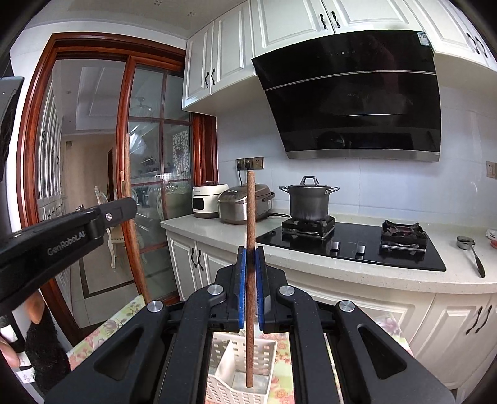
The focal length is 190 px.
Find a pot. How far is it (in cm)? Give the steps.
Pixel: (309, 199)
Endpoints: (278, 186), (328, 208)
Size in pixels = sqrt((328 - 278)^2 + (208 - 186)^2) = 55 px
Actual size: about 25.7 cm
Depth = focal length * actual size / size in pixels = 190 * 25.7 / 55 = 88.8 cm
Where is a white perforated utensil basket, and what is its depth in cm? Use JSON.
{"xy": [232, 369], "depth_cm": 23.4}
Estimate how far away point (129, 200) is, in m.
0.141
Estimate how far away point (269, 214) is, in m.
1.237
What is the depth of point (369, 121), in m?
0.719
